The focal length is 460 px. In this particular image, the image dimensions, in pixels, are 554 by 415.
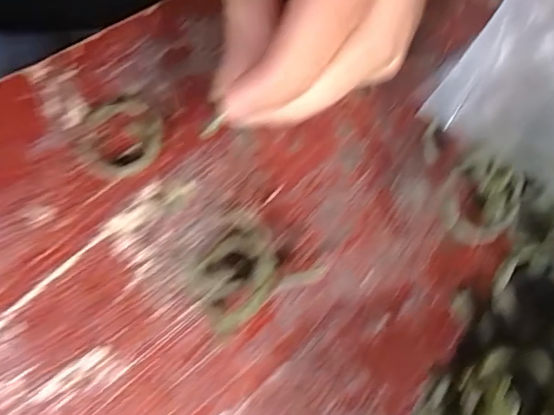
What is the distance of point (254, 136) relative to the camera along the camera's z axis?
0.148 meters

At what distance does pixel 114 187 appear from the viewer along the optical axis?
15.1 centimetres

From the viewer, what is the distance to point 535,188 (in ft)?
0.395

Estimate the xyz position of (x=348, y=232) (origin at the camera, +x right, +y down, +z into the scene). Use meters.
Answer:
(0.022, 0.007, 0.137)

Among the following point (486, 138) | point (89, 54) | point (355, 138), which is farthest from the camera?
point (89, 54)

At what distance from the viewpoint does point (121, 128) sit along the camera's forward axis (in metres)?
0.153

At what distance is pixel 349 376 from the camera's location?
0.416ft

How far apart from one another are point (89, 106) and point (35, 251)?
4.8 cm

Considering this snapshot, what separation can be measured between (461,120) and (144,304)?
0.106 meters

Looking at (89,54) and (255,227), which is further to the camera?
(89,54)

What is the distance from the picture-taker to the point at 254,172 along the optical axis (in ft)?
0.479

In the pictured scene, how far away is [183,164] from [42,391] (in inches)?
2.88

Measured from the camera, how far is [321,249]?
0.136 metres

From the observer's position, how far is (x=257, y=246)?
0.135m

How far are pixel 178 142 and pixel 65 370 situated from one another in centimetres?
7.2

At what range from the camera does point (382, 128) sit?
14.4 centimetres

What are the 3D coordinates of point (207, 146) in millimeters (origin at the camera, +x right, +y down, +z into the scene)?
(-21, -19, 149)

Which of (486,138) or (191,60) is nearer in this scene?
(486,138)

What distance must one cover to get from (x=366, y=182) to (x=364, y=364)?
0.053 meters

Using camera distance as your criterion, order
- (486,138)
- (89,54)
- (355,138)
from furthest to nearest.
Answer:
1. (89,54)
2. (355,138)
3. (486,138)

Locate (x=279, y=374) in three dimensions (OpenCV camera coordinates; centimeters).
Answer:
(0.1, 4.6, 13.0)

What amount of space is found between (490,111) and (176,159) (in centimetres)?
9.5
